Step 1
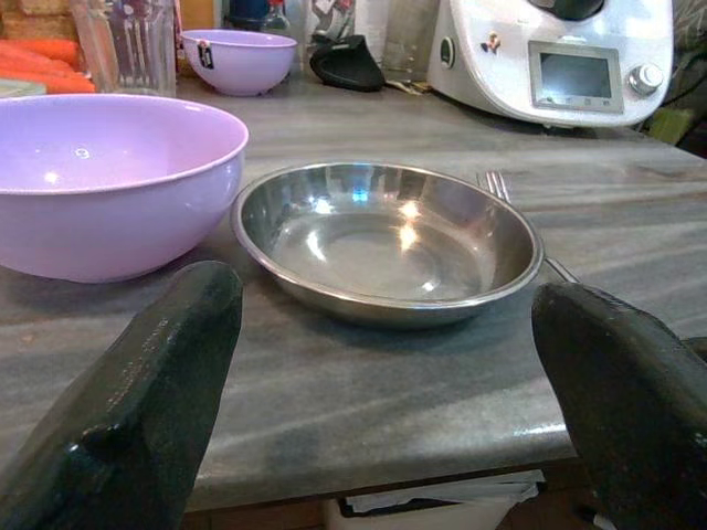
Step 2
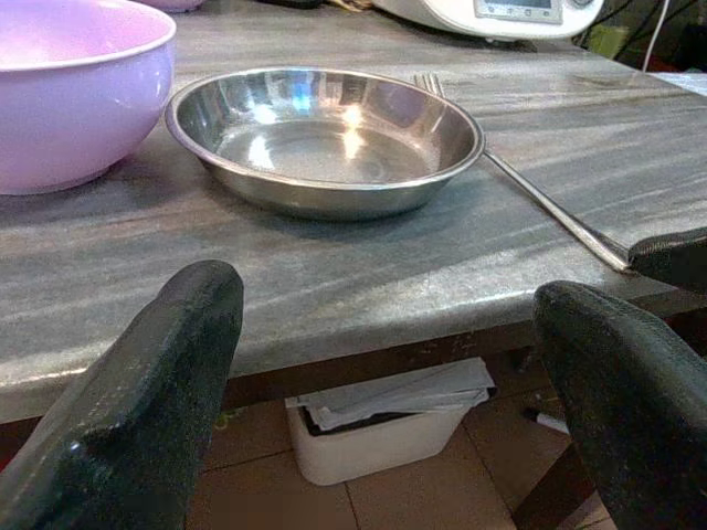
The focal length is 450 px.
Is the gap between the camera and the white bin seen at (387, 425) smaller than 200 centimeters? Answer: yes
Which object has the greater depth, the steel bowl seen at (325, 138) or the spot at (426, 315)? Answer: the steel bowl seen at (325, 138)
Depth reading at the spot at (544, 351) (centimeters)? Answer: ~10 centimeters
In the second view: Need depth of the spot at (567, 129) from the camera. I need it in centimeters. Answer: ~34 centimeters
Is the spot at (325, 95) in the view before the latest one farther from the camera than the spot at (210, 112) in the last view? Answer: yes
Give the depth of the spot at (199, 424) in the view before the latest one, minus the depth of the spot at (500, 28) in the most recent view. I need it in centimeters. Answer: -44 centimeters
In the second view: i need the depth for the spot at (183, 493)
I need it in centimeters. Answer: ~7 centimeters
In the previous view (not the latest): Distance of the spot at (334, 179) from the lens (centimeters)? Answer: ~28 centimeters
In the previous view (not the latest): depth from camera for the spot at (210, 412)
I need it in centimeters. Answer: ~8 centimeters
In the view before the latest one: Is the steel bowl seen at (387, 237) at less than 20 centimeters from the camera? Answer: no
